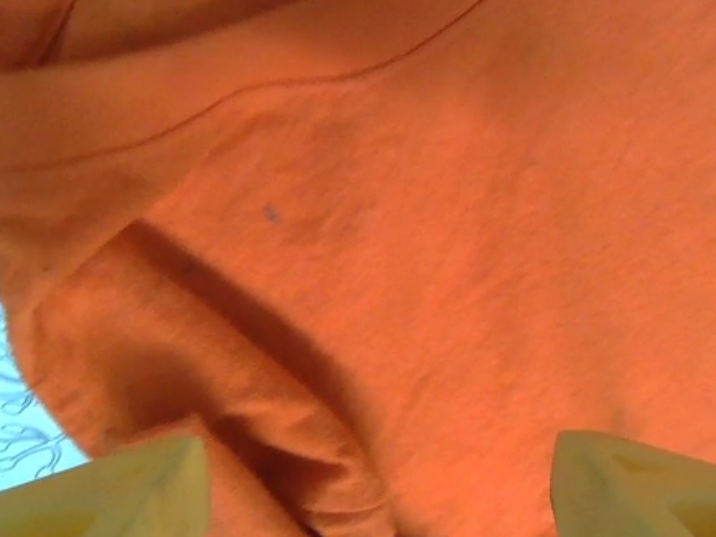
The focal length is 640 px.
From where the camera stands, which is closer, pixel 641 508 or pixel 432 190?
pixel 641 508

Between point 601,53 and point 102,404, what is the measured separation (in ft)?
0.459

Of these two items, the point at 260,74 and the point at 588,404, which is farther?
the point at 588,404

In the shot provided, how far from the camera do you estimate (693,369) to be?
194mm

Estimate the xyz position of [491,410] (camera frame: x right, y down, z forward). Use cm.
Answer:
(3.7, 3.9, 18.0)

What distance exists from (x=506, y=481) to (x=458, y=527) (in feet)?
0.066

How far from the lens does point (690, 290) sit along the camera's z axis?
180 millimetres

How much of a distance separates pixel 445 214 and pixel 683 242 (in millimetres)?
71

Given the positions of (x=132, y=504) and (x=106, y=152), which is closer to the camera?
(x=132, y=504)

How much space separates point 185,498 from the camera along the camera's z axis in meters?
0.085

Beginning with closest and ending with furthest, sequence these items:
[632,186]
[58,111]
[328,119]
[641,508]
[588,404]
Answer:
[641,508] → [58,111] → [328,119] → [632,186] → [588,404]

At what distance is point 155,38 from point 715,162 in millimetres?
142

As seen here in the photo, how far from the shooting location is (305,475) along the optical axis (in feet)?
0.541

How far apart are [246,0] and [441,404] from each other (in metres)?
0.113

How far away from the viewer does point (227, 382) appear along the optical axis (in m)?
0.149

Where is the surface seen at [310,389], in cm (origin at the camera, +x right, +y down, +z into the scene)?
(-1.2, 3.1, 16.6)

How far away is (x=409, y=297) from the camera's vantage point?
16.1 centimetres

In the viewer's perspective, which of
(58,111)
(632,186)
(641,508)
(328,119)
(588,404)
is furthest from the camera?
(588,404)

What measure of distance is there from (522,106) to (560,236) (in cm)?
3.6

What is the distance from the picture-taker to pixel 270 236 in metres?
0.145

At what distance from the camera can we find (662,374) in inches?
7.53

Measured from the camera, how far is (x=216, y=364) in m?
0.148

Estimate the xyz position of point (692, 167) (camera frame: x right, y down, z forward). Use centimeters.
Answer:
(8.7, -2.6, 16.4)
